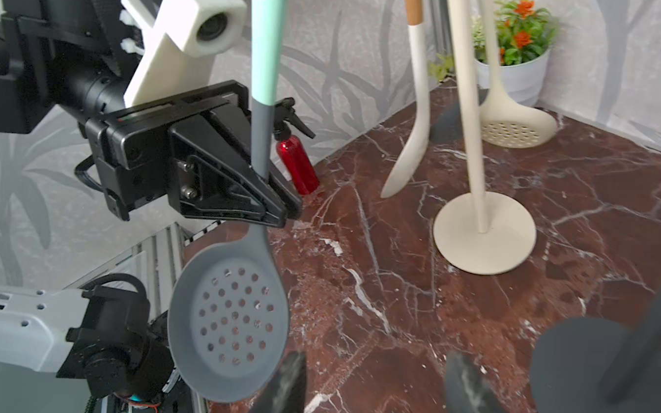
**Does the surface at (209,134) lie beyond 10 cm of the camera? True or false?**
True

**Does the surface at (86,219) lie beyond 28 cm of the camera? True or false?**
True

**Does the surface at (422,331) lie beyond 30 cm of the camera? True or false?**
True

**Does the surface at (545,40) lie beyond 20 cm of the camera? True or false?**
True

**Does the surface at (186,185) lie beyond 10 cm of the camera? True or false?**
True

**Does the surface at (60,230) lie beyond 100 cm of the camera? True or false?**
False

